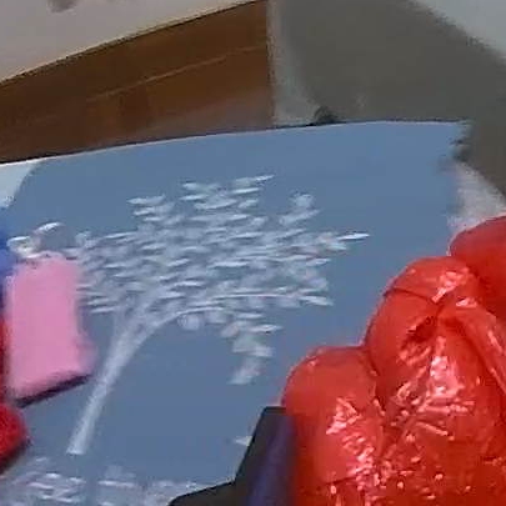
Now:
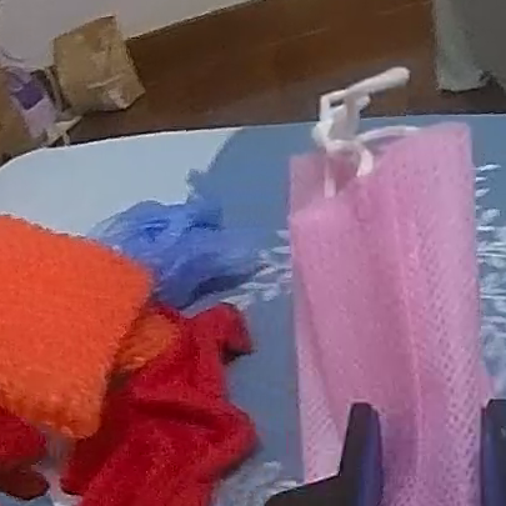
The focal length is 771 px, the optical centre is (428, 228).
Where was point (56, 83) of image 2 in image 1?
out of view
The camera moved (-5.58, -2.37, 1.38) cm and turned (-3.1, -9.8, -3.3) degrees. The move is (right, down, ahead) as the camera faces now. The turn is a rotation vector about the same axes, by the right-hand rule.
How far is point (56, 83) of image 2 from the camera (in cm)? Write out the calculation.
Match in image 1: out of view, so can't triangulate
Depth: about 213.3 cm
